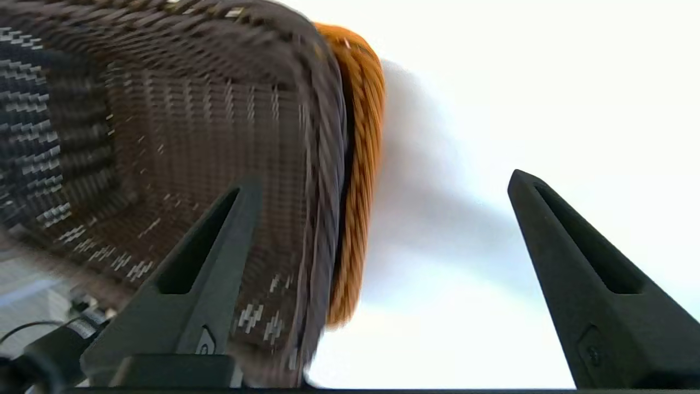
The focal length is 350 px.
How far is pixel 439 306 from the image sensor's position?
32.3 cm

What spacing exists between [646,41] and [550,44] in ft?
0.168

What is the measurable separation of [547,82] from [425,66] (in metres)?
0.088

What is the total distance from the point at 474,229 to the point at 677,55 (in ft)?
0.547

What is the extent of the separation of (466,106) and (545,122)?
0.057 metres

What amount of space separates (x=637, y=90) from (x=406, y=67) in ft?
0.506

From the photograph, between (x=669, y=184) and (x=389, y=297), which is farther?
(x=389, y=297)

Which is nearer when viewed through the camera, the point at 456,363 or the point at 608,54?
the point at 608,54

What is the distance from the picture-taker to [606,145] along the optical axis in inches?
9.36

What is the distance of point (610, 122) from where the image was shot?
9.21 inches

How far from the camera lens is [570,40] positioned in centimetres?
23.2

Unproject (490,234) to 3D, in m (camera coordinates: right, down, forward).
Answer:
(0.114, 0.030, 0.288)

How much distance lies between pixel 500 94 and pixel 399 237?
14.5 cm

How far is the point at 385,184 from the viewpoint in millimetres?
317

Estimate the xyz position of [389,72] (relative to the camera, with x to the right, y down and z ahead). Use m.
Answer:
(0.032, -0.102, 0.288)

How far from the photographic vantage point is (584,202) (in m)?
0.252

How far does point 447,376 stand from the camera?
33.5cm

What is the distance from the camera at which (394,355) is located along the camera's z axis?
35.5 cm

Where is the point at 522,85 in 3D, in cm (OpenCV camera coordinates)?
(12.2, -8.0, 25.1)

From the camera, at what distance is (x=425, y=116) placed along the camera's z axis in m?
0.286
